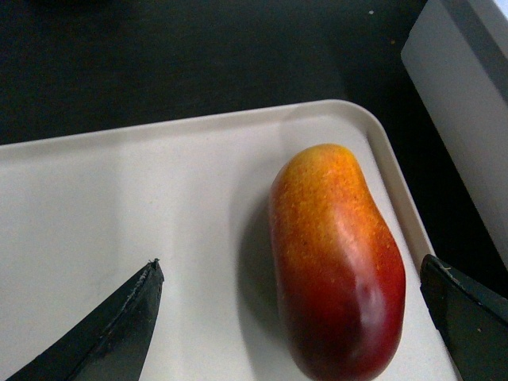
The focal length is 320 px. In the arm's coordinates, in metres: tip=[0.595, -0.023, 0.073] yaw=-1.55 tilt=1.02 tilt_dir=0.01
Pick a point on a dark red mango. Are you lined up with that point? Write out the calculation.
Dark red mango: pixel (337, 265)
Spot straight below the gripper: (284, 292)
Error right in the image ≈ 0.022 m
Error up in the image ≈ 0.010 m
Image right, in the arm's axes = (cos(yaw), sin(yaw)) = (cos(-1.55), sin(-1.55)) = (0.021, -1.000)
Image up, in the arm's axes = (-sin(yaw), cos(yaw)) = (1.000, 0.021)
Move = error right * image right + error up * image up = 0.022 * (0.021, -1.000) + 0.010 * (1.000, 0.021) = (0.010, -0.022) m
Goal = tip + move = (0.595, -0.023) + (0.010, -0.022) = (0.605, -0.045) m
Length of the move = sqrt(0.010^2 + (-0.022)^2) = 0.024 m
Lined up (within 0.02 m)? 0.024 >= 0.02, so no
